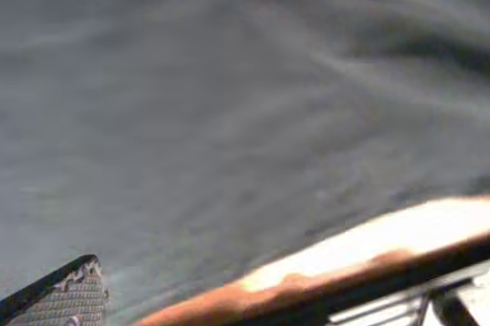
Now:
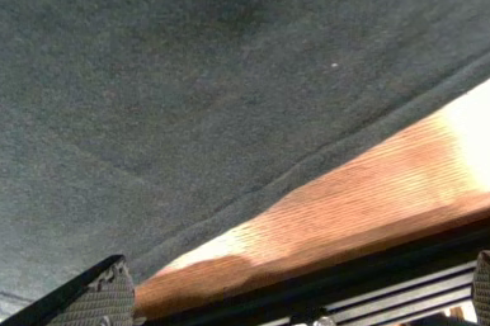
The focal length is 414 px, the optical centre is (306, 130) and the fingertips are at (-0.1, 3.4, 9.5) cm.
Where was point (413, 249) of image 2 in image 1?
[385, 280]
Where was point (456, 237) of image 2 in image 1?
[411, 272]
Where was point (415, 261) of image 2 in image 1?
[387, 288]
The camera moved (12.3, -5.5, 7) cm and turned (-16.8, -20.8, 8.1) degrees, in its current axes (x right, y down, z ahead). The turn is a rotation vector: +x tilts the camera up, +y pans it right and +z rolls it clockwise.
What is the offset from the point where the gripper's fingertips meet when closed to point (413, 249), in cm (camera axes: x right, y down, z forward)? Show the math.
Match in image 1: (385, 280)
Lens distortion: small
Corrected for the turn = (385, 280) rotated by (16.8, 20.8, -8.1) degrees = (565, 139)
Shift in x = 565 − 413 = 152 px
Pixels from centre = 565 − 306 = 259 px
Depth = (focal length × move right − pixels from centre × move ahead) ÷ shift = (414 × 12.3 − 259 × 7) ÷ 152 = (5092.2 − 1813) ÷ 152 = 3279.2 ÷ 152 = 21.6 cm
Right of the camera = (x − centre x) × depth ÷ focal length = (413 − 306) × 21.6 ÷ 414 = 5.6 cm
Down from the camera = (y − centre y) × depth ÷ focal length = (249 − 130) × 21.6 ÷ 414 = 6.2 cm
Offset = (right, down, depth) − fingertips = (5.6, 6.2, 21.6) − (-0.1, 3.4, 9.5) = (5.7, 2.8, 12.1) cm
Would the fingertips close on that exact spot? no
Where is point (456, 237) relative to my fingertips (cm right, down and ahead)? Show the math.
Match in image 1: (411, 272)
Lens distortion: small
Corrected for the turn = (411, 272) rotated by (16.8, 20.8, -8.1) degrees = (599, 129)
Shift in x = 599 − 456 = 143 px
Pixels from centre = 599 − 306 = 293 px
Depth = (focal length × move right − pixels from centre × move ahead) ÷ shift = (414 × 12.3 − 293 × 7) ÷ 143 = (5092.2 − 2051) ÷ 143 = 3041.2 ÷ 143 = 21.3 cm
Right of the camera = (x − centre x) × depth ÷ focal length = (456 − 306) × 21.3 ÷ 414 = 7.7 cm
Down from the camera = (y − centre y) × depth ÷ focal length = (237 − 130) × 21.3 ÷ 414 = 5.5 cm
Offset = (right, down, depth) − fingertips = (7.7, 5.5, 21.3) − (-0.1, 3.4, 9.5) = (7.8, 2.1, 11.8) cm
Would the fingertips close on that exact spot? no
